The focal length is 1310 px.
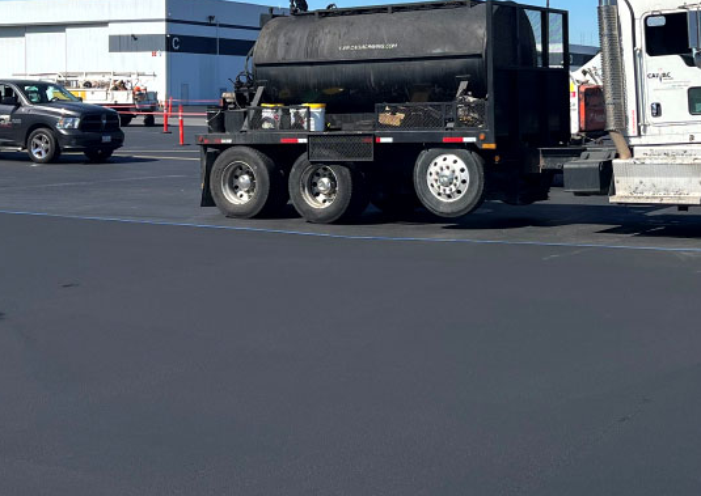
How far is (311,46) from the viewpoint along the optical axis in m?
18.1

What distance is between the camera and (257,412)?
7546 millimetres

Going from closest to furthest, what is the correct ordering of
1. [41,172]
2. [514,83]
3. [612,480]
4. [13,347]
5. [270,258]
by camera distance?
[612,480]
[13,347]
[270,258]
[514,83]
[41,172]

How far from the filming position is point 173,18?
243 feet

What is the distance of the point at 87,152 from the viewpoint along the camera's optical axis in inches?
1221

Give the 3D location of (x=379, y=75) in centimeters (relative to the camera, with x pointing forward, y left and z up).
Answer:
(1759, -39, 233)

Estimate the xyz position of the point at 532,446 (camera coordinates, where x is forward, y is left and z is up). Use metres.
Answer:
(6.73, -0.94, -1.03)

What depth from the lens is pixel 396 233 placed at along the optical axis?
16866 mm

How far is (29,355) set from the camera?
9253mm

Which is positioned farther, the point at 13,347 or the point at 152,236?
the point at 152,236

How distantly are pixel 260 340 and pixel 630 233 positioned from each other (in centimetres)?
800

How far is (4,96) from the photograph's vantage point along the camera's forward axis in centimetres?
3214

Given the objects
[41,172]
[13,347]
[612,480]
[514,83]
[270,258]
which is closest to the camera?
[612,480]

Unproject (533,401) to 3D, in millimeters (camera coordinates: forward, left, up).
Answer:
(7678, -1080, -902)

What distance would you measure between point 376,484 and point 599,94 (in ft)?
43.4

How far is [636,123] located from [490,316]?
20.1 ft

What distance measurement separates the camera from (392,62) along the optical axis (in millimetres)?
17446

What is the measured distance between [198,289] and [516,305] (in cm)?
299

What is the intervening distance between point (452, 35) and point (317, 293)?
6277 mm

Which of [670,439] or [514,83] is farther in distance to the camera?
[514,83]

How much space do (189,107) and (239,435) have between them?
62.6 m

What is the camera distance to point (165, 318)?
10.6m

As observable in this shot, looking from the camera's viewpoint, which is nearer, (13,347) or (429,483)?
(429,483)
